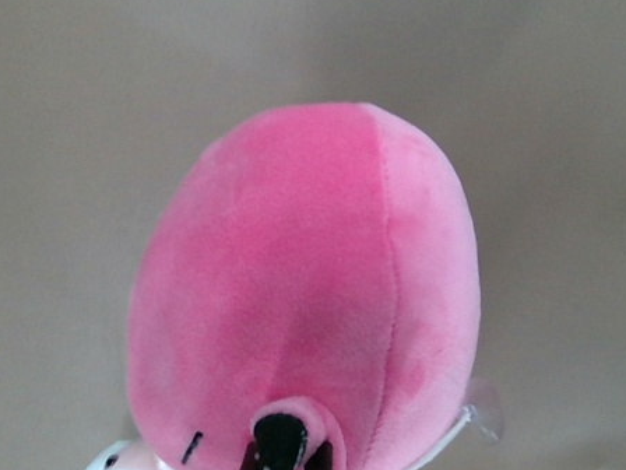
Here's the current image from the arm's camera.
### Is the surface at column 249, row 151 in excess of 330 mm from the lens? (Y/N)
N

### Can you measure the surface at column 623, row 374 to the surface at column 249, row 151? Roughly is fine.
around 581 mm

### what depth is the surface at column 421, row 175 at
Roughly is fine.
around 180 mm

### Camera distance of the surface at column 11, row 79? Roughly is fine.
around 440 mm

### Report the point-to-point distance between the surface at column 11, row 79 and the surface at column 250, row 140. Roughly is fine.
around 351 mm

